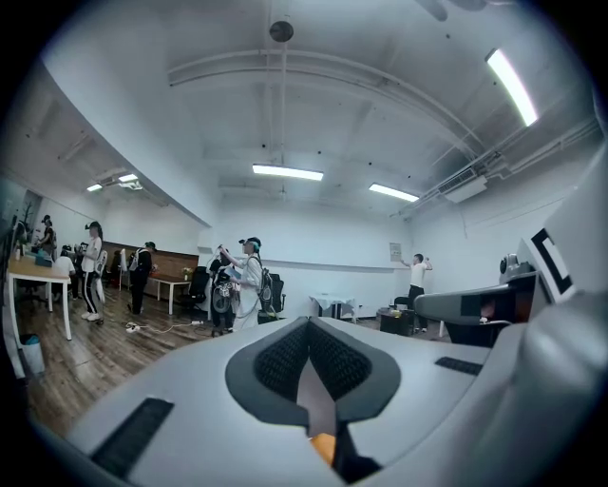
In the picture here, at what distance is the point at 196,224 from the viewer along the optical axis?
11.150 ft

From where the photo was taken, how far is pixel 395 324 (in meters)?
2.374

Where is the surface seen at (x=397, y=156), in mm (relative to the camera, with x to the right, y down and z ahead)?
(1841, -1784, 2354)

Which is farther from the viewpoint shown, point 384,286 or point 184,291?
point 384,286

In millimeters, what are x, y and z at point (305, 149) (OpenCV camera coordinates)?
(-19, -1838, 2491)

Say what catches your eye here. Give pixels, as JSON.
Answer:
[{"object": "orange food", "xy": [324, 445]}]

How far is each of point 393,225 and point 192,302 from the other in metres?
5.785

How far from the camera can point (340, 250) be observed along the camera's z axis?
371.7 cm

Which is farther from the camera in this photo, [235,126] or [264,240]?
[264,240]

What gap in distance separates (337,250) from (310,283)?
1.115 meters

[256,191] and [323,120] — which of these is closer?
[323,120]

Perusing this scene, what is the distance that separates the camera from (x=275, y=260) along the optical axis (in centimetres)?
346.6

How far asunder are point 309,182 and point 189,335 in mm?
3960

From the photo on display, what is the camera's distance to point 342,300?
2678 millimetres

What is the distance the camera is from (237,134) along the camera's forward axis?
2.120m

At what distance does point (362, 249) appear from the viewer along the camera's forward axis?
3798 millimetres

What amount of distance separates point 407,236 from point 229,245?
5238mm

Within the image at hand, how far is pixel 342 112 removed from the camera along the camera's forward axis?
5.724ft
